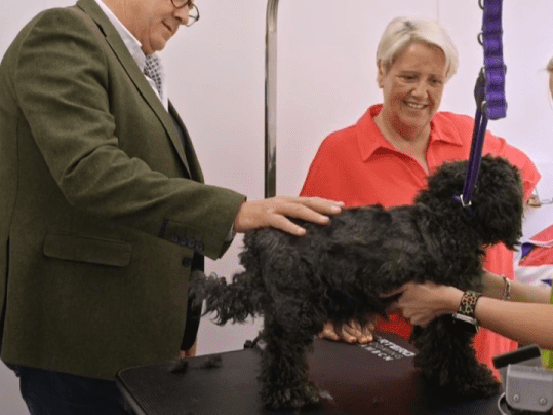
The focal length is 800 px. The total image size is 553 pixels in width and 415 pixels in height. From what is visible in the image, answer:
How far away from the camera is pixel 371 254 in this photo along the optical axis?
1.63 metres

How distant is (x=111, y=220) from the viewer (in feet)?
5.95

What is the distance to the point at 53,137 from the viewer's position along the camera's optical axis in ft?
5.84

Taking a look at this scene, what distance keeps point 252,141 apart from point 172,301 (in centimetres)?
118

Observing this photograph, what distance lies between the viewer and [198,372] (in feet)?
6.70

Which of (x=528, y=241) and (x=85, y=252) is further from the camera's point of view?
(x=528, y=241)

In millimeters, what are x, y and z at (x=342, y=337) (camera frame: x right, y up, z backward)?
(185, -366, -2232)

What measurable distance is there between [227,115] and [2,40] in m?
0.83

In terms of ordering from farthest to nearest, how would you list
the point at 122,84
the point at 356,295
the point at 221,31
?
1. the point at 221,31
2. the point at 122,84
3. the point at 356,295

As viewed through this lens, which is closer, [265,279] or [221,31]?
[265,279]

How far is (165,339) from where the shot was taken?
6.92 ft

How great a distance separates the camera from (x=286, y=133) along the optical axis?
3226 mm

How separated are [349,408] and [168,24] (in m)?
1.12

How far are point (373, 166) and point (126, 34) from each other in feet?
2.92

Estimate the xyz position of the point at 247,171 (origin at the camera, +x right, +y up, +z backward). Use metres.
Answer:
(-0.11, 0.14, -3.15)

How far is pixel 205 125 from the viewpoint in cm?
306

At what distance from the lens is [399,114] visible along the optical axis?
99.1 inches

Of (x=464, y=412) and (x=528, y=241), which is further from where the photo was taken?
(x=528, y=241)

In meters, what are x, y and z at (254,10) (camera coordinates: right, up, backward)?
(-0.08, 0.76, -3.08)

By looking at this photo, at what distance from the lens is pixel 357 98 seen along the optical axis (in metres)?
3.32

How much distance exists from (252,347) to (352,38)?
154 centimetres

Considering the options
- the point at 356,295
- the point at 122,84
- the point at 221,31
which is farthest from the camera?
the point at 221,31

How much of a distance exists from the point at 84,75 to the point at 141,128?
21cm
